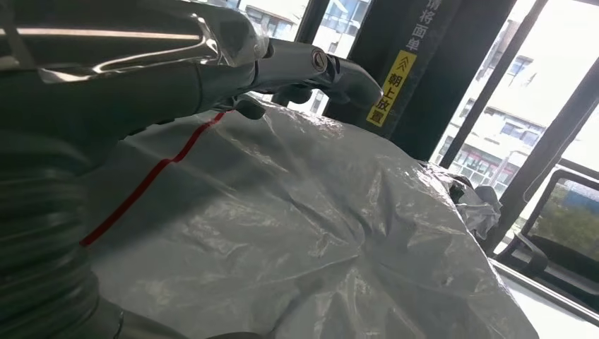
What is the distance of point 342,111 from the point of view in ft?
1.434

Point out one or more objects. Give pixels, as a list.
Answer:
- bag (297,234)
